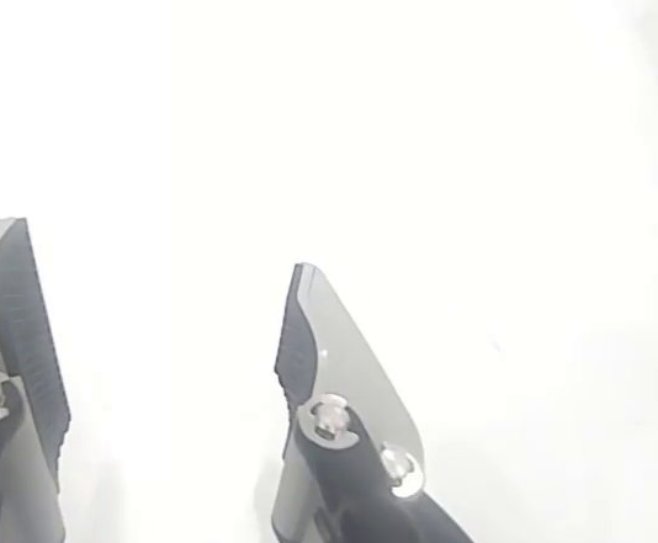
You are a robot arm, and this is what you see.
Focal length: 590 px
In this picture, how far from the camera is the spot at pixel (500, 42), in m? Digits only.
0.364
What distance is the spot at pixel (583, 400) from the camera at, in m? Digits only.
0.242
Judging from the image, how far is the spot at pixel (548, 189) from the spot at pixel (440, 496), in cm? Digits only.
15.6
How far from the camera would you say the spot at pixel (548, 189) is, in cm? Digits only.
30.2
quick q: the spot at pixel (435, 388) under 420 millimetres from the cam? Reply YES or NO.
YES
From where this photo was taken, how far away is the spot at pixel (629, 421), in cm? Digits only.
23.8
